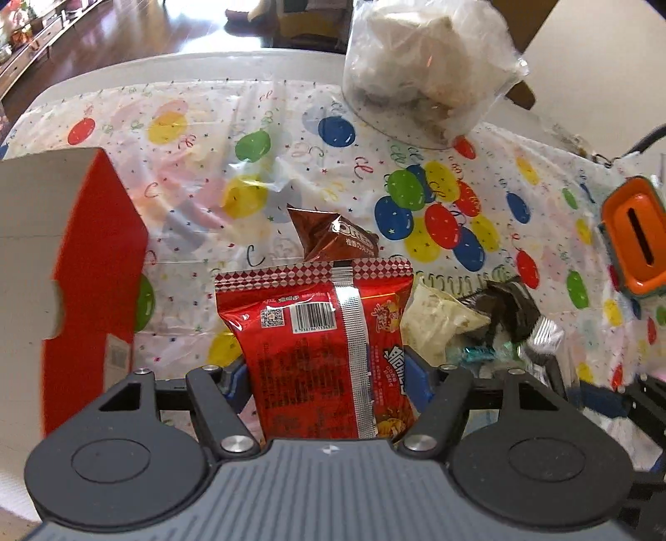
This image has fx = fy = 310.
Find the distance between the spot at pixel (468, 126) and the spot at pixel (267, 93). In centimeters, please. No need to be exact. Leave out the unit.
25
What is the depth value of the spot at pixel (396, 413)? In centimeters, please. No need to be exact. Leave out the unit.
13
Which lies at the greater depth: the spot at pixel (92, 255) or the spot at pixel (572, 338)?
spot at pixel (572, 338)
